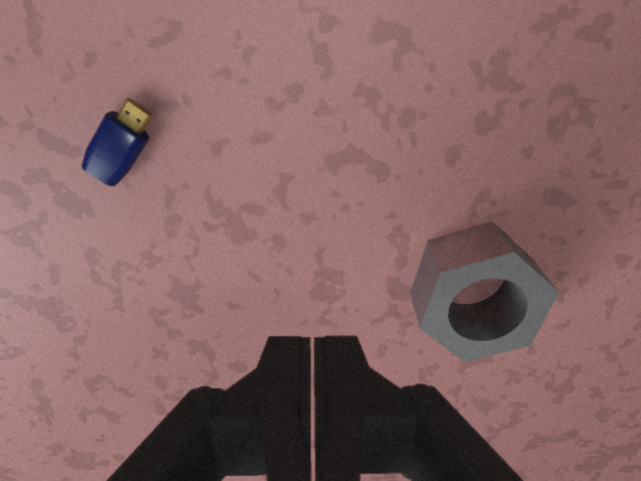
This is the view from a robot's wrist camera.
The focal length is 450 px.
What's the camera's distance to the nut located at [491, 315] in mm? Roughly is fine. Leave out the unit.
158

How far from the camera would you say the plug located at [117, 143] is in mm? Roughly is fine. Leave out the unit.
132

Pixel [568, 62] or pixel [379, 336], farther from camera?
pixel [379, 336]

From the camera, how far is pixel [344, 458] in mm? Roughly is fine. Leave out the unit.
81

Depth of pixel [422, 285] from the viewer in mm? Roughly is fine. Leave out the unit.
152

What's the depth of pixel [365, 223] in this frame in mm? Roughly is fine. Leave out the unit.
152

Pixel [344, 444] or pixel [400, 207]: which one is farther away from the camera?
pixel [400, 207]

